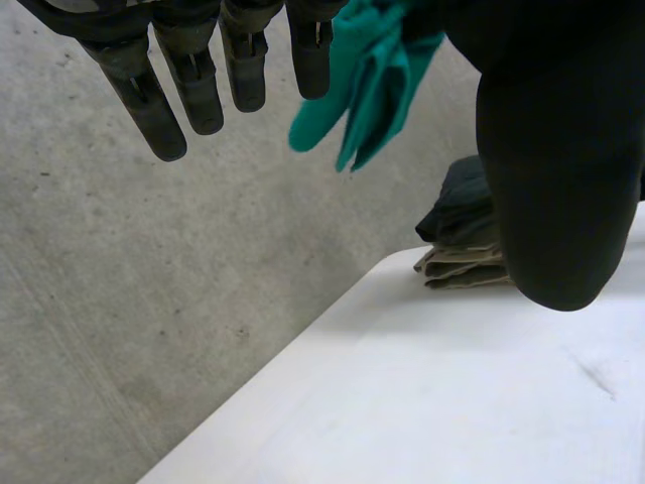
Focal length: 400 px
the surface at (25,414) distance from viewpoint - 47.7 cm
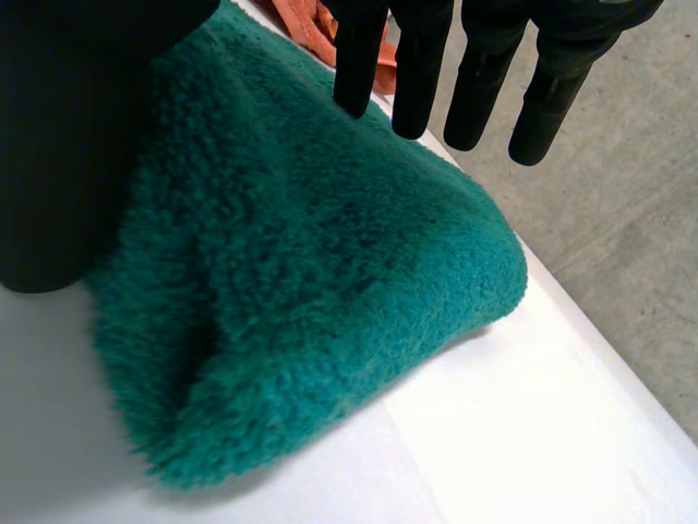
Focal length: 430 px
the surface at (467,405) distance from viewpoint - 17.8 cm
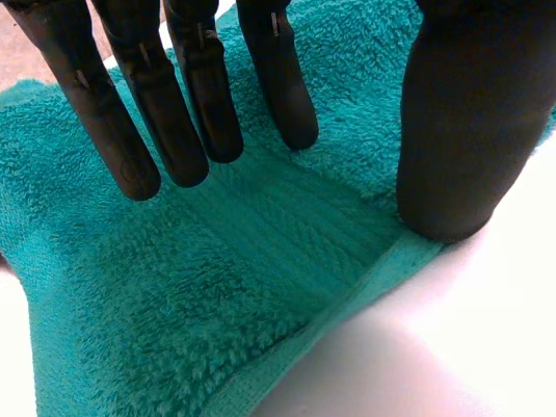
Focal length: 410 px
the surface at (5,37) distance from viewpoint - 47.8 cm
